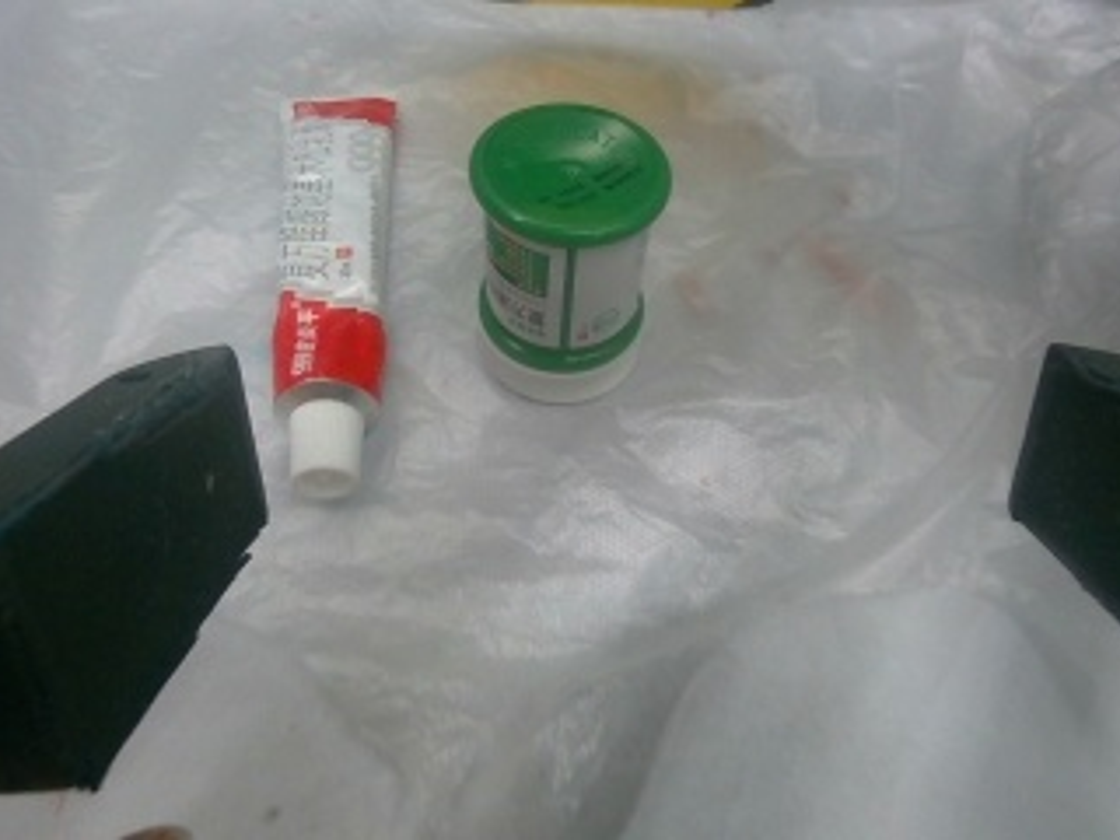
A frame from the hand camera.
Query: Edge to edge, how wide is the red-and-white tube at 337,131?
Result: 22 mm
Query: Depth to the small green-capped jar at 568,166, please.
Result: 149 mm
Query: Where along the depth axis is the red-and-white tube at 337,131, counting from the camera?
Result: 210 mm
